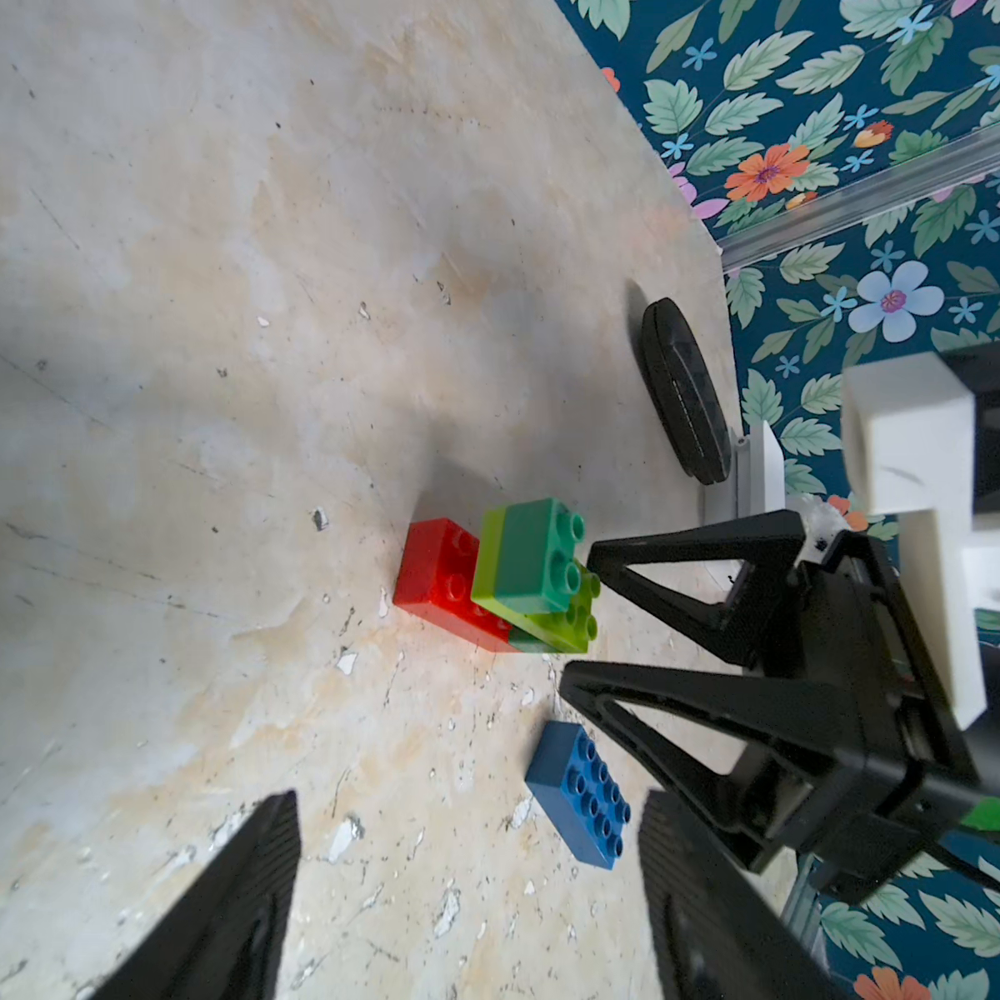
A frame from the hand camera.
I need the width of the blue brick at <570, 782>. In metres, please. about 0.034 m
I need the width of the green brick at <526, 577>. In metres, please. about 0.032 m
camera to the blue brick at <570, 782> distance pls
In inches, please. about 9.8 in
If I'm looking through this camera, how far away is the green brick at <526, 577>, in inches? about 7.0 in
